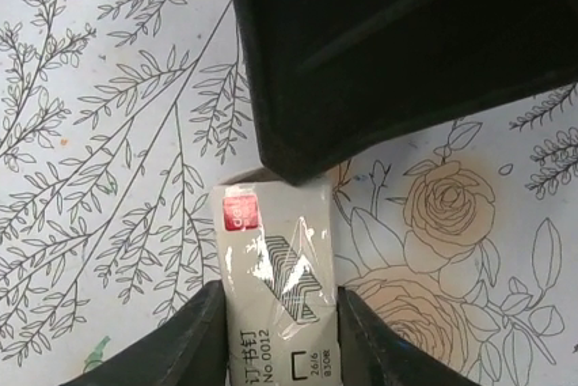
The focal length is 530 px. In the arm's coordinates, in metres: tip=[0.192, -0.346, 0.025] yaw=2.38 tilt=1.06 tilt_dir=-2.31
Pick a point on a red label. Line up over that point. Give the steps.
Red label: at (240, 208)
Spot straight below the gripper: (284, 299)
Error right in the picture ≈ -0.011 m
Error up in the picture ≈ 0.021 m
Picture right, in the arm's axes = (cos(yaw), sin(yaw)) = (cos(2.38), sin(2.38)) = (-0.724, 0.690)
Picture up, in the arm's axes = (-sin(yaw), cos(yaw)) = (-0.690, -0.724)
Move = error right · picture right + error up · picture up = -0.011 · (-0.724, 0.690) + 0.021 · (-0.690, -0.724) = (-0.007, -0.023) m
Target = tip + move = (0.192, -0.346) + (-0.007, -0.023) = (0.185, -0.369) m
Distance to move = √((-0.007)² + (-0.023)²) = 0.024 m
Lined up before the move (within 0.02 m)? 0.024 ≥ 0.02, so no
